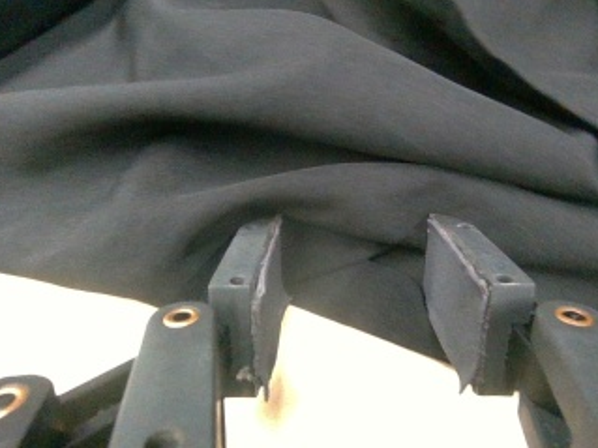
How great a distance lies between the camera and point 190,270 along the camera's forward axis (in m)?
0.100

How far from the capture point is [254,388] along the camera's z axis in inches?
2.97

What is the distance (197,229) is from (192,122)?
28 millimetres

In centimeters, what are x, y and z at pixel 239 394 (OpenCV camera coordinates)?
(-1.1, 3.2, 7.5)

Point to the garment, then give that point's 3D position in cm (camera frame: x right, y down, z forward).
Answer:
(312, 147), at (0.4, -2.0, 10.7)

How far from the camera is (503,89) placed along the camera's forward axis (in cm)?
12.3

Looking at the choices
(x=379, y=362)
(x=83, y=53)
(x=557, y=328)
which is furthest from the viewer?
(x=83, y=53)

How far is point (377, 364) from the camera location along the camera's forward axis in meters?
0.094

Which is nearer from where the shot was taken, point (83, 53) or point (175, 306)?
point (175, 306)

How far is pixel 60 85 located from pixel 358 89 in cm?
10.4

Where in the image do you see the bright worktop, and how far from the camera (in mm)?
(30,315), 100 mm

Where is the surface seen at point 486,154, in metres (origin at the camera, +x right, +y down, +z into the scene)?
(0.044, -0.016, 0.094)

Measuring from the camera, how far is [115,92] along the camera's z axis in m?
0.103

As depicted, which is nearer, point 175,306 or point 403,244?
point 175,306

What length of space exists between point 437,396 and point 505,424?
0.63 inches

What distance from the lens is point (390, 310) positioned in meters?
0.097

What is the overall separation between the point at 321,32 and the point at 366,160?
34 mm

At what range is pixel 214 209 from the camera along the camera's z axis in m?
0.098

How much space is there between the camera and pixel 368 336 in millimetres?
94
